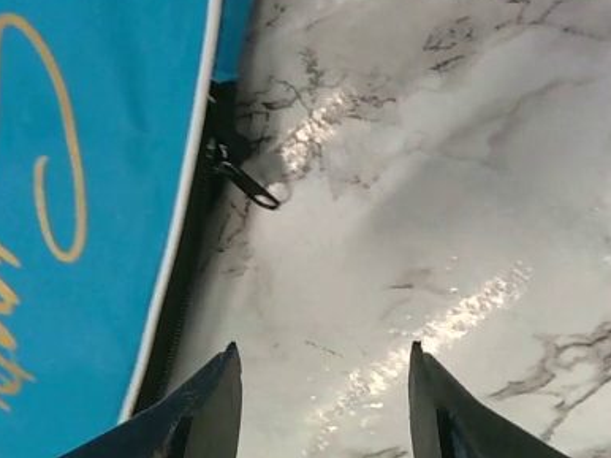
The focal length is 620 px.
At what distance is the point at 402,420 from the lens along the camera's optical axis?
214 millimetres

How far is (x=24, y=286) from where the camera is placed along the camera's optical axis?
0.208 m

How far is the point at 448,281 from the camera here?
192 millimetres

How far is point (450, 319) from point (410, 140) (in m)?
0.059

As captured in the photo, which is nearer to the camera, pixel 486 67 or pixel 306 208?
pixel 486 67

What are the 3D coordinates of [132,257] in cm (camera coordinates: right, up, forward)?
(-5.2, -0.9, 19.0)

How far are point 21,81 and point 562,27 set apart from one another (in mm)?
150

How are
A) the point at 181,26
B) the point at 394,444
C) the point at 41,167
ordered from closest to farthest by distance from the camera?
the point at 181,26, the point at 41,167, the point at 394,444

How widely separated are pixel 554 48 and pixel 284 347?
12.7cm

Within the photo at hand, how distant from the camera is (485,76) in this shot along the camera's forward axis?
17.1cm

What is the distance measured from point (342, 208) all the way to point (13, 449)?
0.157 m

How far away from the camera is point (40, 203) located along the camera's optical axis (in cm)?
19.6

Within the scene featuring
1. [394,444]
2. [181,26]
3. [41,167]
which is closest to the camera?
[181,26]

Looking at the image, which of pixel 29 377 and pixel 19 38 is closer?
pixel 19 38

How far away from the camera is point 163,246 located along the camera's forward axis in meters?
0.185

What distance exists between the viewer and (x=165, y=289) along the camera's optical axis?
194 mm

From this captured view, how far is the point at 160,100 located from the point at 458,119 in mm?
82

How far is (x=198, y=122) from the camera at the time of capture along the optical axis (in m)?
0.171

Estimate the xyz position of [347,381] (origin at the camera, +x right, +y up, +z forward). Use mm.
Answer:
(15, -53, 214)

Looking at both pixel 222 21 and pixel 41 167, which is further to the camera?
pixel 41 167

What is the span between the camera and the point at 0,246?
206mm

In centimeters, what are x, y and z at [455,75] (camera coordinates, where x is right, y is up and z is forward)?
(4.2, 4.2, 17.3)

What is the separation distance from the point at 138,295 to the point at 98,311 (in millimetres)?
17
